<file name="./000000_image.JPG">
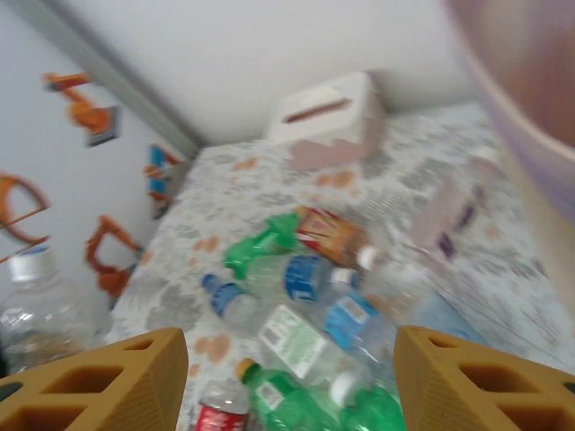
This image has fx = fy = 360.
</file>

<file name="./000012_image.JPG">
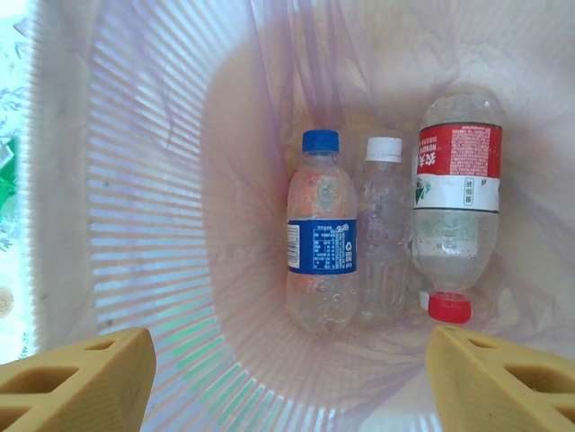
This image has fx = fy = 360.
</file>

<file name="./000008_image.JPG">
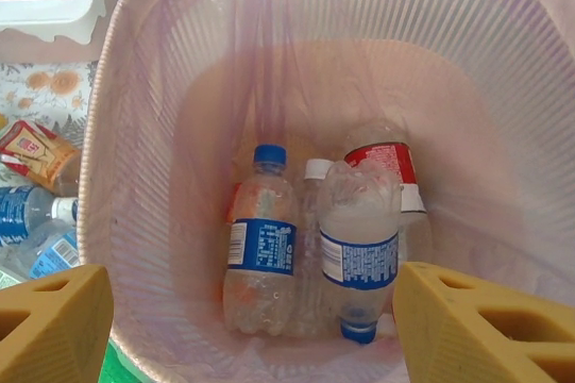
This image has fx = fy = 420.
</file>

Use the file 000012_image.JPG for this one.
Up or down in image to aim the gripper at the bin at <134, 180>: up
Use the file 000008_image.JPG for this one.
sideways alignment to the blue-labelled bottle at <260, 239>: right by 0.7 centimetres
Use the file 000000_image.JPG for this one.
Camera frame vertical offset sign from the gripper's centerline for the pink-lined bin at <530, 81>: up
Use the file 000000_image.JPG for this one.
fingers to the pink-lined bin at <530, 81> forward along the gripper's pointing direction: 19.3 centimetres
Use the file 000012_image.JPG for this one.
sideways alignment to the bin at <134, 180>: left by 6.5 centimetres
